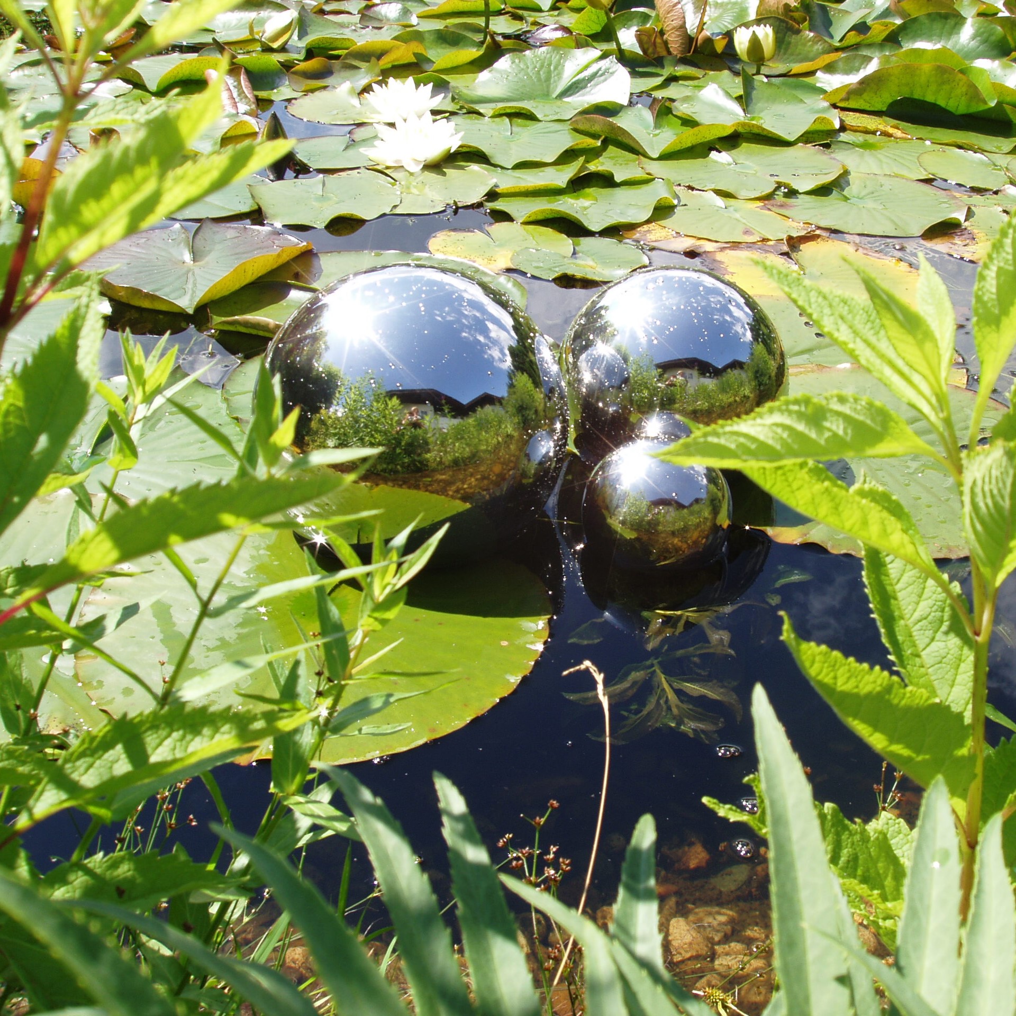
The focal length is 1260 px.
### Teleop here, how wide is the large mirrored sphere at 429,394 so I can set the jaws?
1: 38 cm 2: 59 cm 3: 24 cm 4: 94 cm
3: 24 cm

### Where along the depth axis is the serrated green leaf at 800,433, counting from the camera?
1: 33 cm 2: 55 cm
2: 55 cm

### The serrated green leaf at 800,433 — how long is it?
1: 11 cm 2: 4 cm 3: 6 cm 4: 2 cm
1: 11 cm

